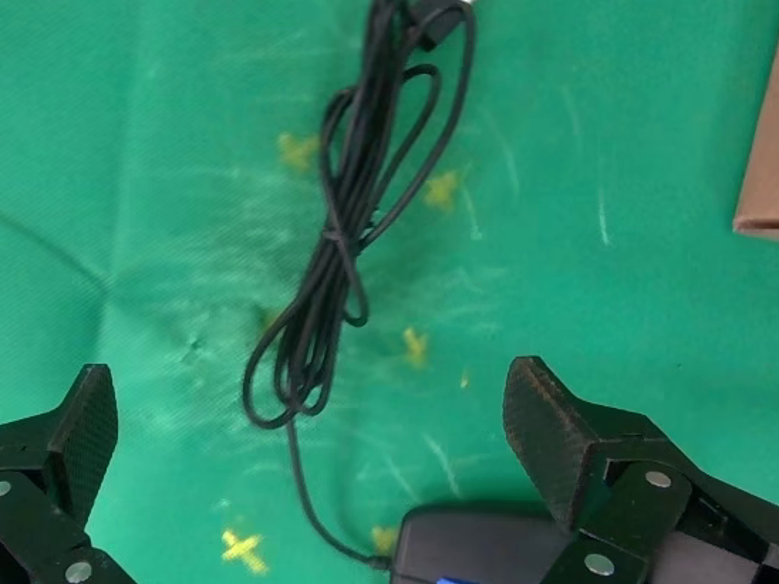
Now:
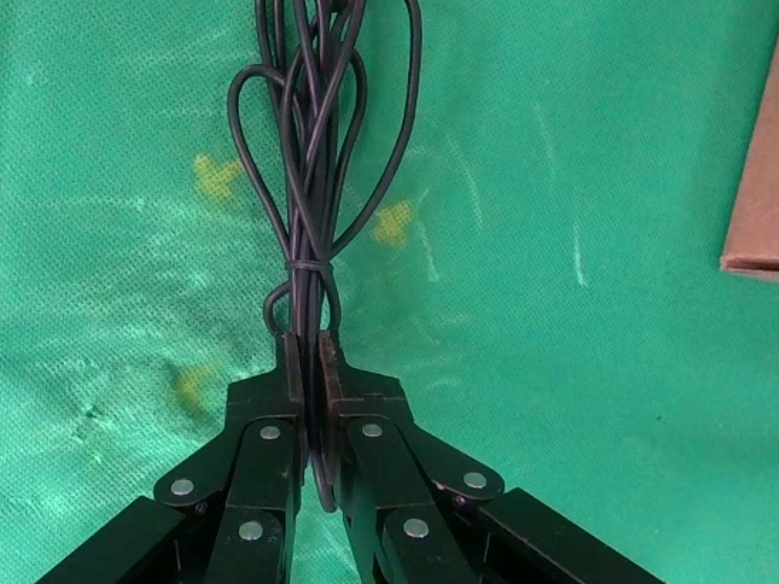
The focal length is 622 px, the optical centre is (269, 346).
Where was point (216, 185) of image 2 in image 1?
[296, 158]
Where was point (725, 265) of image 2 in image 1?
[737, 226]
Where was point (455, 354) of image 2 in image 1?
[495, 303]
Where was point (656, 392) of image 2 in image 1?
[675, 342]
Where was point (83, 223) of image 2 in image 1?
[191, 189]
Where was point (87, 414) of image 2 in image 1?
[192, 345]
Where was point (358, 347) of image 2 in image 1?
[413, 294]
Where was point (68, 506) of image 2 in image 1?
[175, 423]
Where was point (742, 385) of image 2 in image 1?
[756, 337]
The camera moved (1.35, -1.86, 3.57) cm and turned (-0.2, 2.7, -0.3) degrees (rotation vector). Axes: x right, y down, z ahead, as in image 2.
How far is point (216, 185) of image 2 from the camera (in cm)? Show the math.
Same point in image 1: (296, 158)
Lens distortion: small
Without the rotation = (296, 158) rotated by (0.2, -2.7, 0.3) degrees = (268, 156)
Disparity in x = 268 - 216 = 52 px
Pixels from centre = 268 - 269 = -1 px
Depth = (focal length * move right - pixels from centre * move ahead) / disparity = (622 * 1.35 - (-1) * 3.57) / 52 = (839.7 - (-3.57)) / 52 = 843.27 / 52 = 16.2 cm
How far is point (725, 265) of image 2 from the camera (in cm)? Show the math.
Same point in image 1: (737, 226)
Lens distortion: small
Without the rotation = (737, 226) rotated by (0.2, -2.7, 0.3) degrees = (694, 230)
Disparity in y = 230 - 265 = -35 px
Pixels from centre = 230 - 346 = -116 px
Depth = (focal length * move down - pixels from centre * move ahead) / disparity = (622 * (-1.86) - (-116) * 3.57) / (-35) = (-1156.92 - (-414.12)) / (-35) = -742.8 / (-35) = 21.2 cm
